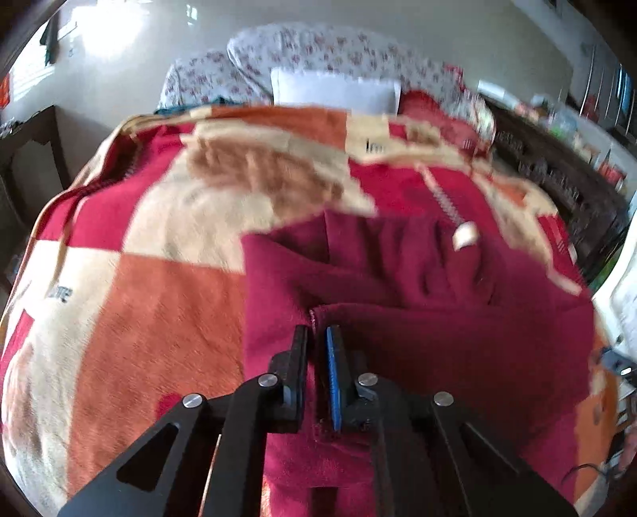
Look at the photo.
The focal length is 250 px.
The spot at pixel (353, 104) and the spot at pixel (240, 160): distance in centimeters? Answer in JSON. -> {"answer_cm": 49}
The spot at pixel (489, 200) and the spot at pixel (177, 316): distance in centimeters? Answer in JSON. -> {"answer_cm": 49}
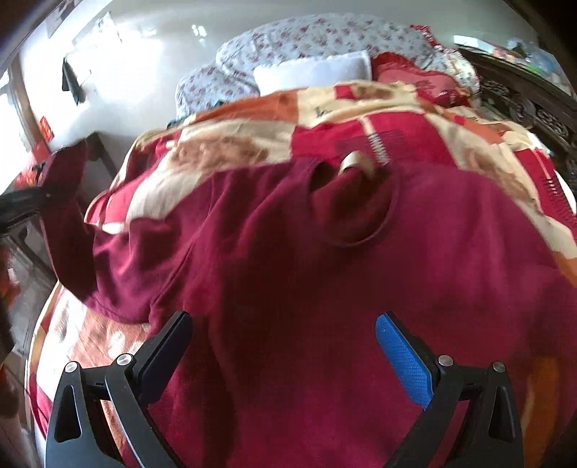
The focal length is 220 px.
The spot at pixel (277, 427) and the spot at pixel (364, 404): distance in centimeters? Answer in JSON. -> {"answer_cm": 6}
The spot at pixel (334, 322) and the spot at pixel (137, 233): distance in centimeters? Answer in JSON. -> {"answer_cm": 22}
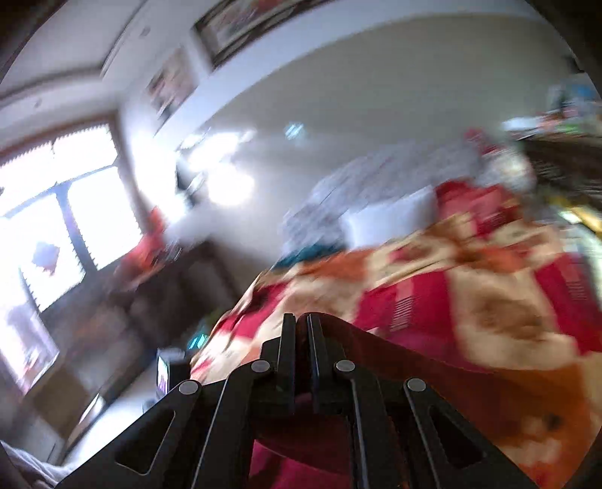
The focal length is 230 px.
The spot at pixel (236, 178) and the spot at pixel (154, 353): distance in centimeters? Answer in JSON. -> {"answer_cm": 193}
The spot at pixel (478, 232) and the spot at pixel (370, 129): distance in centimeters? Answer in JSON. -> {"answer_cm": 82}
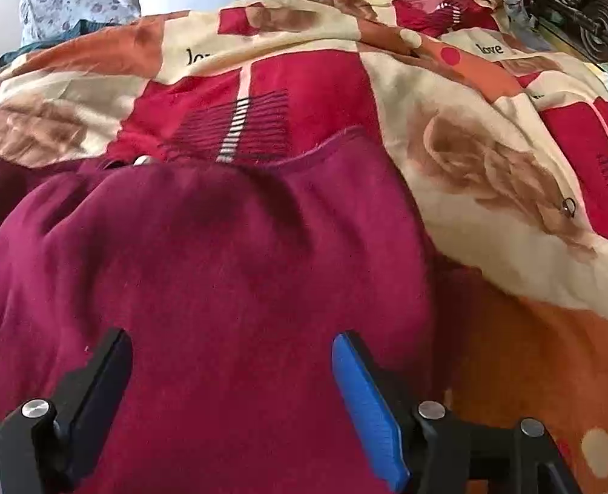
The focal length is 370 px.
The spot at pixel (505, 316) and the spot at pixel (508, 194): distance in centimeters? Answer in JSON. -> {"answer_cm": 14}
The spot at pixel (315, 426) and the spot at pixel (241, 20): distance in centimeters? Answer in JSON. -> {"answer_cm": 44}
